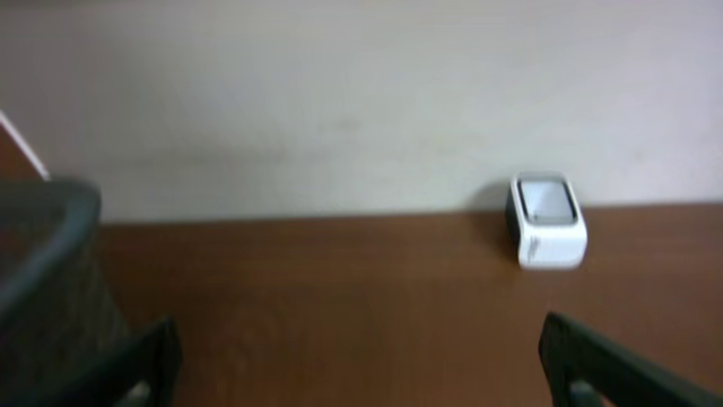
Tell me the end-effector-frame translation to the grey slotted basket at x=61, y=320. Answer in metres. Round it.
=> 0.18 to the left, 0.08 down, 0.09 forward
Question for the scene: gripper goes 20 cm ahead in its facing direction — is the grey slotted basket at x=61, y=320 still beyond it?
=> no
